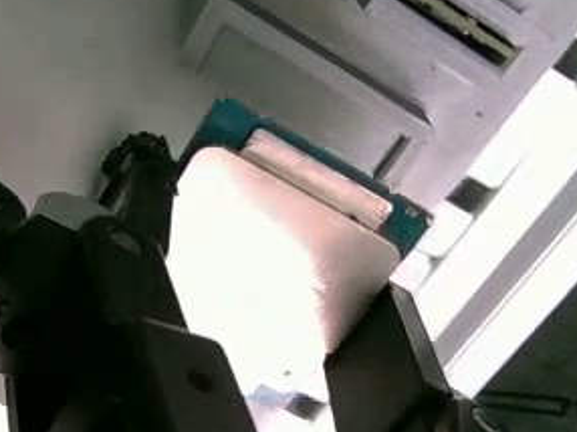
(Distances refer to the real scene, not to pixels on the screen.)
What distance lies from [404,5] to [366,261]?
0.170 feet

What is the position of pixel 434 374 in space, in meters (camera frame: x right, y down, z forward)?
(0.024, 0.026, 0.133)

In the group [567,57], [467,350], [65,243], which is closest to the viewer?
[65,243]

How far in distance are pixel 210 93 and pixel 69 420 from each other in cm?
11.2

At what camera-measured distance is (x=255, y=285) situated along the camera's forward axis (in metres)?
0.146

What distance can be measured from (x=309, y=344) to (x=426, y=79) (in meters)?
0.074

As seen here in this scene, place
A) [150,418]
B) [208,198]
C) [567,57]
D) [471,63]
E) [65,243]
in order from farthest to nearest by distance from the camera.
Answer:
[567,57], [471,63], [208,198], [65,243], [150,418]

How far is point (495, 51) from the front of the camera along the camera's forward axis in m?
0.167

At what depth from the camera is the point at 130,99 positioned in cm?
19.1

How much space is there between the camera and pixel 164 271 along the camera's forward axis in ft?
0.357

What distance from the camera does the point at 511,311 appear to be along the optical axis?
0.748 ft

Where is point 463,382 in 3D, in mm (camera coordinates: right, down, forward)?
(51, 49, 238)

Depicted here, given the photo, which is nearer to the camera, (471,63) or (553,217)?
(471,63)

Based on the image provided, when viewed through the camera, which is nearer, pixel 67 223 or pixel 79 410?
pixel 79 410

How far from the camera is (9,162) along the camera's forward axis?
0.195 meters

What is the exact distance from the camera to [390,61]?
0.625ft

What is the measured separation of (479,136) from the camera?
7.85 inches

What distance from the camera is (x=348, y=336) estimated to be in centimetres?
15.4

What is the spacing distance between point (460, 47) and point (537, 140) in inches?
2.03

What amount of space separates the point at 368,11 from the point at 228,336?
0.224 feet

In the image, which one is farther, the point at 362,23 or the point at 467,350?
the point at 467,350

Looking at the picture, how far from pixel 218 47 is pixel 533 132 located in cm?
8.3

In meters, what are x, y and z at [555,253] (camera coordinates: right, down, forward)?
(0.071, 0.011, 0.221)
